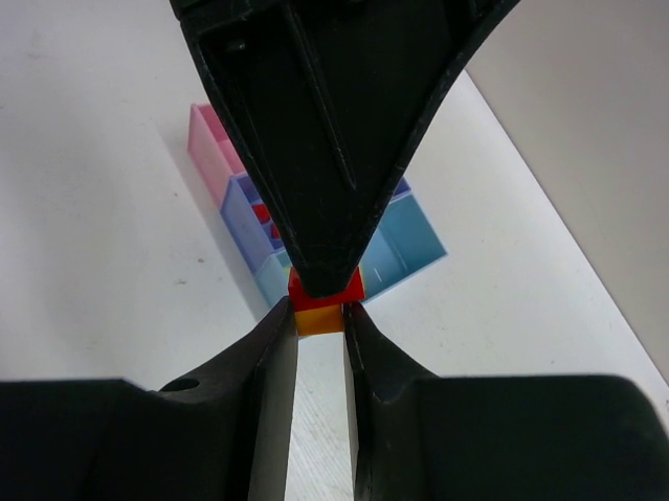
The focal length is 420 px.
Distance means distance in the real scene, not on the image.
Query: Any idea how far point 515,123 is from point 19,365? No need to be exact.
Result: In the real scene, point 515,123 and point 19,365 are separated by 25 inches, point to point.
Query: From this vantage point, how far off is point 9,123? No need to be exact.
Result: In camera coordinates, point 9,123 has a depth of 14 inches.
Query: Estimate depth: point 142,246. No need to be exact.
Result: The estimated depth of point 142,246 from the camera is 15 inches.
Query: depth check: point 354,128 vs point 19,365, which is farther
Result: Depth comparison of point 354,128 and point 19,365: the farther is point 19,365.
